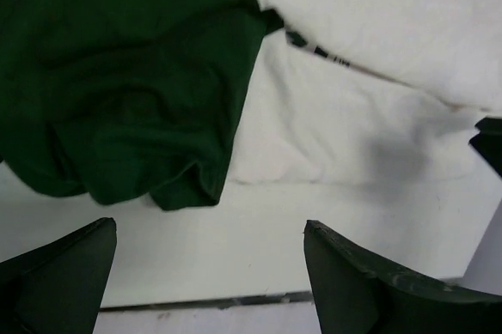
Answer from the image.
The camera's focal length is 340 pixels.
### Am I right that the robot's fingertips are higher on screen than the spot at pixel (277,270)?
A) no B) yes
B

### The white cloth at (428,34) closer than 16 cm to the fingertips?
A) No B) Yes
A

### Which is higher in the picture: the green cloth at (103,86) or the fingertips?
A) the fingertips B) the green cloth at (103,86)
B

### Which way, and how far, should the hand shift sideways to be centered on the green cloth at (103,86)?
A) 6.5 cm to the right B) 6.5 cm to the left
B

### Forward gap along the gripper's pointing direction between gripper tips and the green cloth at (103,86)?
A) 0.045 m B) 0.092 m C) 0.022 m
B

